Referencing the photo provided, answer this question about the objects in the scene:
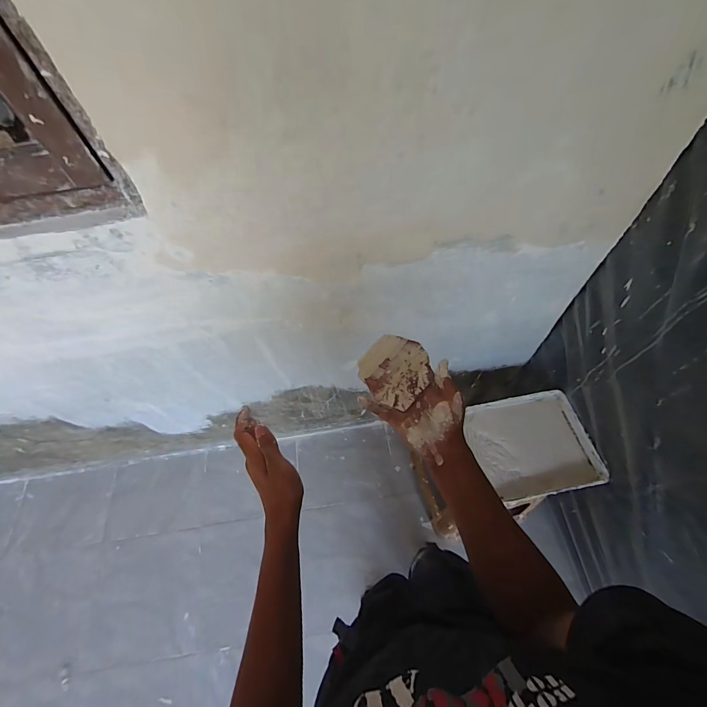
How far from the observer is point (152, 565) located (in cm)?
132.5

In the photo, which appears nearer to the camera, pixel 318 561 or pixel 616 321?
pixel 616 321

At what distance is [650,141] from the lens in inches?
22.42

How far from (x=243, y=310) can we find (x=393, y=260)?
1.134ft

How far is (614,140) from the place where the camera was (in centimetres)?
56.2

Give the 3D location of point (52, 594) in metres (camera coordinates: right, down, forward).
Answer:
(-1.110, 0.887, 1.306)

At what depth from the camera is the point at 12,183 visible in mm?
519

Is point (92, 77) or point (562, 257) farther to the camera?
point (562, 257)

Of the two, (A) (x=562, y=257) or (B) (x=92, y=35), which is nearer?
(B) (x=92, y=35)

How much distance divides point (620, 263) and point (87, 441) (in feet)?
5.641

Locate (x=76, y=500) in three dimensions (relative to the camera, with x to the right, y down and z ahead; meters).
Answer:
(-1.149, 0.610, 1.470)

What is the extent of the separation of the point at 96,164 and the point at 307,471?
1.261 metres

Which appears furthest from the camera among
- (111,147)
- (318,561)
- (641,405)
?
(318,561)

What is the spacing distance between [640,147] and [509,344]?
585 millimetres

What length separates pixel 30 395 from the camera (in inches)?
38.84

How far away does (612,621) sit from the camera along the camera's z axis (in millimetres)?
271

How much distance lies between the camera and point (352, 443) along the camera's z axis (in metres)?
1.482

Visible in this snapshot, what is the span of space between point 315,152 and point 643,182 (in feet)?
1.906

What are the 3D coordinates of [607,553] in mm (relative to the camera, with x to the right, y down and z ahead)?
(682, 537, 952)

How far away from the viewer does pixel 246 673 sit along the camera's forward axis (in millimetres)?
381

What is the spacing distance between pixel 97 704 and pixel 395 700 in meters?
1.467

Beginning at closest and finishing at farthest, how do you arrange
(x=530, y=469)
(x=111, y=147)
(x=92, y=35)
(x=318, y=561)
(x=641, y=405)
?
(x=92, y=35), (x=111, y=147), (x=641, y=405), (x=530, y=469), (x=318, y=561)

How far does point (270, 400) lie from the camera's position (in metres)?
1.204
